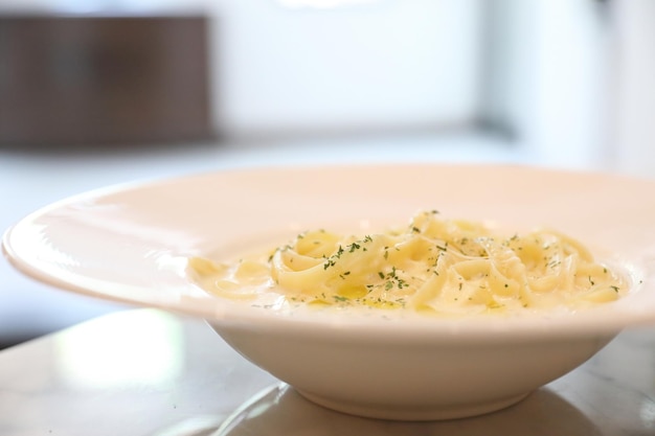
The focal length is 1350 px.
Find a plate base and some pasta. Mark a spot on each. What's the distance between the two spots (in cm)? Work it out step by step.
Plate base: pixel (413, 412), depth ≈ 47.0 cm
Pasta: pixel (422, 271), depth ≈ 52.4 cm
Gap across the image ≈ 4.8 cm
Depth gap = 52.4 - 47.0 = 5.4 cm
Straight-line distance = sqrt(gap across the image^2 + depth gap^2) = sqrt(4.8^2 + 5.4^2) = 7.2 cm
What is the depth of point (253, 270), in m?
0.559
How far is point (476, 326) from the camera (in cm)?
39.4
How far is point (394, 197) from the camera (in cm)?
66.3
